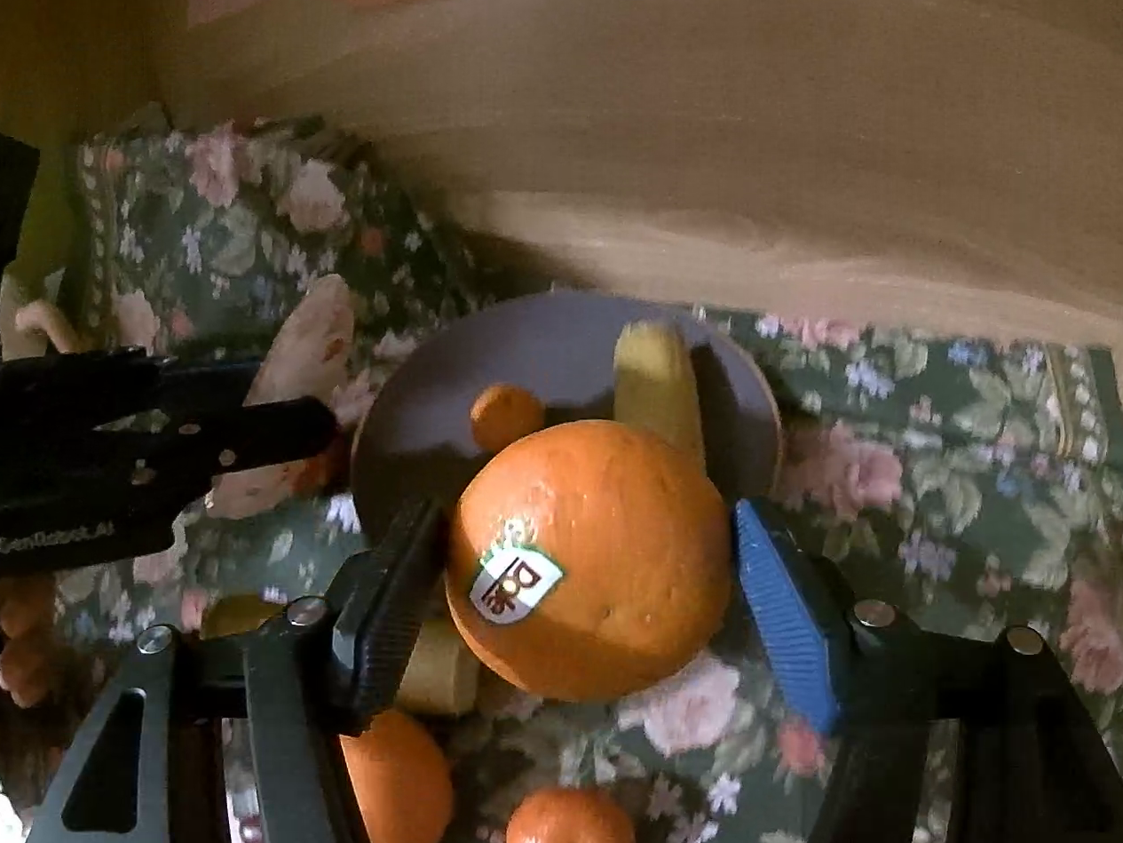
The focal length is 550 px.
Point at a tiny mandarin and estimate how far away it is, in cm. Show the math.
Position in the image: (502, 417)
Edge pixels: (472, 431), (534, 397)
Span in the image = √((534 - 472)² + (431 - 397)²) = 71 px
Physical span ≈ 3.1 cm
Depth = focal length × physical span / span in the image = 550 × 3.1 / 71 = 24.0 cm
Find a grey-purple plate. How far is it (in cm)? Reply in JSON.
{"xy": [424, 422], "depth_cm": 26.1}
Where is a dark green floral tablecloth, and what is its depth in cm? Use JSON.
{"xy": [957, 490], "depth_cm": 20.9}
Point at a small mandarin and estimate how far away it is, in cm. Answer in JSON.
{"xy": [569, 838], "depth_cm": 10.7}
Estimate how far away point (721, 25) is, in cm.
22.6
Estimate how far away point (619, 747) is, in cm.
15.1
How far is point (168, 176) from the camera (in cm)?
24.7
